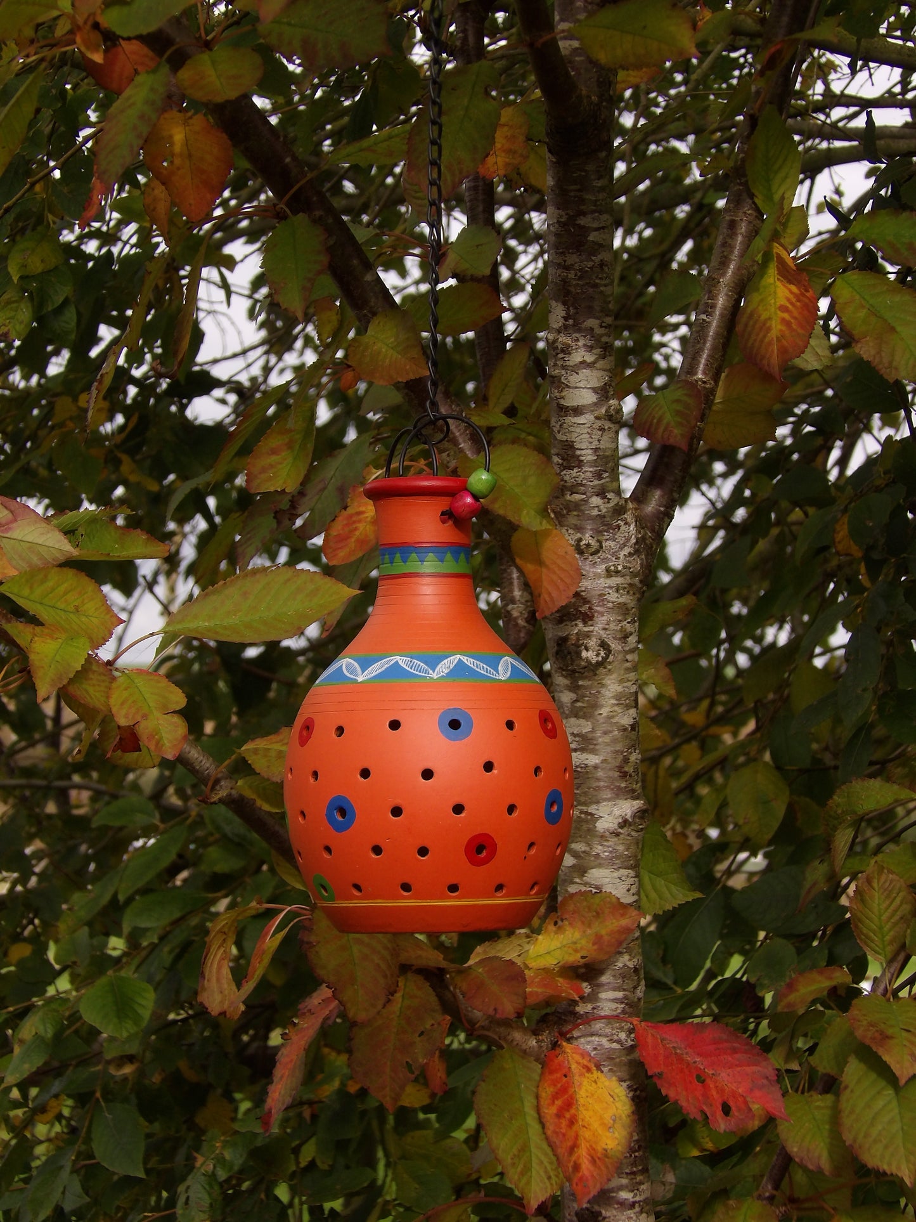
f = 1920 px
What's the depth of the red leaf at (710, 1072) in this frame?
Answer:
About 1.059m from the camera.
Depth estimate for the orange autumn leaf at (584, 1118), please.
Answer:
1.047m or so.
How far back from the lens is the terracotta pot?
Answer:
About 0.990m from the camera.
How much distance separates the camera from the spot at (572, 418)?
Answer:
Its depth is about 1.185m.
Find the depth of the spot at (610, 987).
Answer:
It's about 1.159m away.
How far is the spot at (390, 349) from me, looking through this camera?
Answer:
Approximately 1.095m.
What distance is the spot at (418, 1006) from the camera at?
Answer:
Looks like 1.109m.
